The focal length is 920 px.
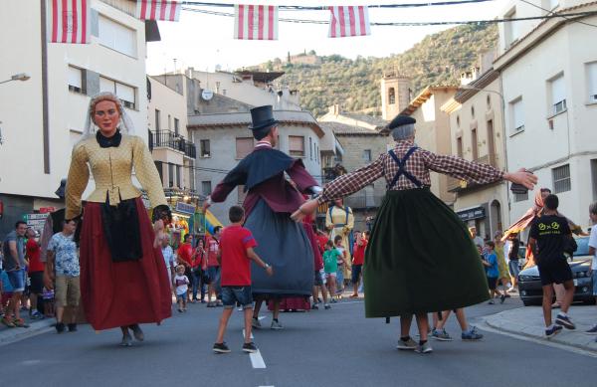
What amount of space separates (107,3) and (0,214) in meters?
18.5

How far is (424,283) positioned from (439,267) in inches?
7.9

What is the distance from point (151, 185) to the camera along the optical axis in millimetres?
9938

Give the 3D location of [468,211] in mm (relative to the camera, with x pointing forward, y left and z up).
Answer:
(47344, -8763, -925)

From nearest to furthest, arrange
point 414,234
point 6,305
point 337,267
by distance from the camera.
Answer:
point 414,234 < point 6,305 < point 337,267

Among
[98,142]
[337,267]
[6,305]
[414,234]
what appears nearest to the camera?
[414,234]

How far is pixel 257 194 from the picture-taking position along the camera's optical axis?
1136cm

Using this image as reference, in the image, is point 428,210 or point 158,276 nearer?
point 428,210

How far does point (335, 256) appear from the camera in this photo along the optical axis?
21859 millimetres

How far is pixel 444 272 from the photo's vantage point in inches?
330

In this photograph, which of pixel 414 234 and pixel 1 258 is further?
pixel 1 258

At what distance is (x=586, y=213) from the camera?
29.0 metres

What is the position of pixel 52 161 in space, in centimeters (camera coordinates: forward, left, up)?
(3422, 919, 119)

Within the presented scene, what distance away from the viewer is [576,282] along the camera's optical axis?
1683cm

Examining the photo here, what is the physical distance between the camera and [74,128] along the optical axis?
35.9 metres

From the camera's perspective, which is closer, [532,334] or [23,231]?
[532,334]

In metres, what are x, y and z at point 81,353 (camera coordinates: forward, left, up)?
(9.49, 2.25, -1.66)

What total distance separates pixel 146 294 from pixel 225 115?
166ft

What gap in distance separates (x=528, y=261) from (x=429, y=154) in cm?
971

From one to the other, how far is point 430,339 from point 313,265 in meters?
2.27

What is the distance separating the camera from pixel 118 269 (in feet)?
32.3

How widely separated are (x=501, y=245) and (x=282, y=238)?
12.3 m

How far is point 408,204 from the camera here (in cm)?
851
